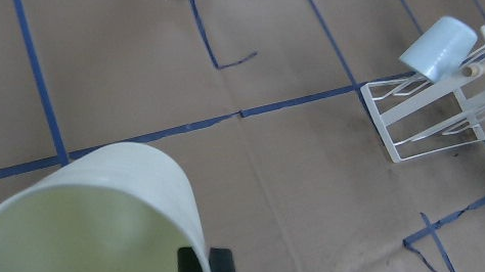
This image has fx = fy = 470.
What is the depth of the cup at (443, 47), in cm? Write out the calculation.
Actual size ≈ 9.5 cm
Opposite edges: (419, 72), (466, 25)
Apparent size = √((466 - 419)² + (72 - 25)²) = 66 px
Depth = focal length · actual size / apparent size = 470 · 9.5 / 66 = 67.7 cm
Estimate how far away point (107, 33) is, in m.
0.64
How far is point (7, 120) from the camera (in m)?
0.53
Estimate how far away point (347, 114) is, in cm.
74.4
